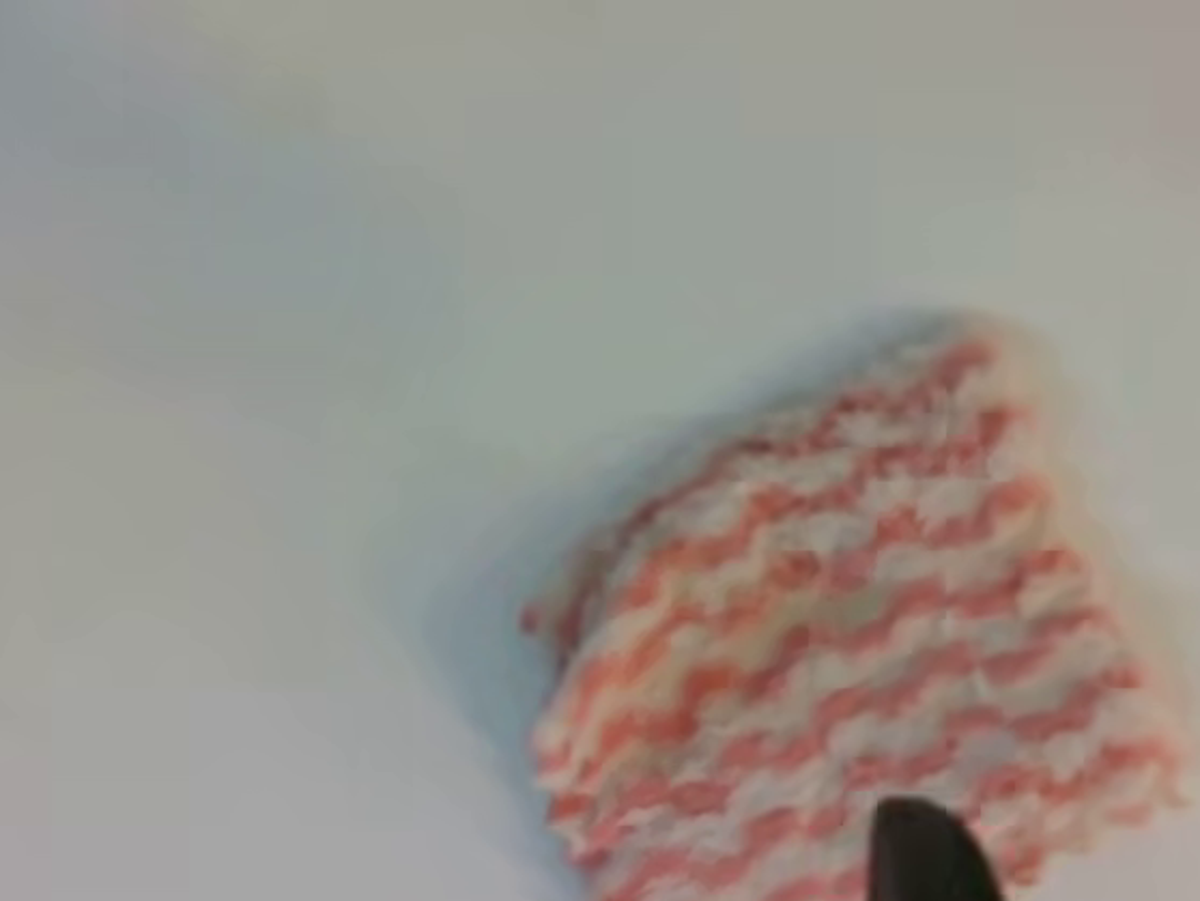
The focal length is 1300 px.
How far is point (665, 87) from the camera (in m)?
0.26
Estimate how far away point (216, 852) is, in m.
0.27
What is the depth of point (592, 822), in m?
0.26
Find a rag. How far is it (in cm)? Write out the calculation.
Position in the image: (863, 689)
Opposite edges: (552, 823), (1090, 554)
Size in pixels = √((1090 - 552)² + (823 - 554)²) = 602 px
True size ≈ 11.5 cm
Depth = focal length · true size / size in pixels = 1300 · 11.5 / 602 = 24.8 cm
